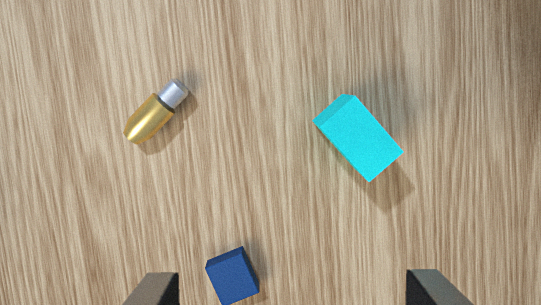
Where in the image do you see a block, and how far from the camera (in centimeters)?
(358, 136), 20.7 centimeters

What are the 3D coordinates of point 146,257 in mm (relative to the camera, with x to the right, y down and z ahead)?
(-71, 60, 252)

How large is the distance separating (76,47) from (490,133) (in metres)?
0.23

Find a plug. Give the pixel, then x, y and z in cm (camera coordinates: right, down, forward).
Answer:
(155, 112), at (-5.9, -2.0, 22.4)

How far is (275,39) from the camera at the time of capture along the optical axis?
234 mm

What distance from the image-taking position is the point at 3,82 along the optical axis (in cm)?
23.6

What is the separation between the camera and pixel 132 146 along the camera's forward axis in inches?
9.52

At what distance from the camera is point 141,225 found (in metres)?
0.25

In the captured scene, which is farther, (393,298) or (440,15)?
(393,298)

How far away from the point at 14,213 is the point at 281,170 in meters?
0.15

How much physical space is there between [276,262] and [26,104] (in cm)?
16.3

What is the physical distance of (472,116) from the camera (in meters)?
0.24

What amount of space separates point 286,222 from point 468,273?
0.365ft

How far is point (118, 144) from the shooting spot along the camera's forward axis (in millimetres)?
242

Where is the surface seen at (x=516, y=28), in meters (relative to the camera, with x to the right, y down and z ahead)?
(0.134, -0.067, 0.234)

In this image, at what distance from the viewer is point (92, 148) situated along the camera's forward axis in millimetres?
242

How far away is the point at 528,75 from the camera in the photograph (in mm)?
238
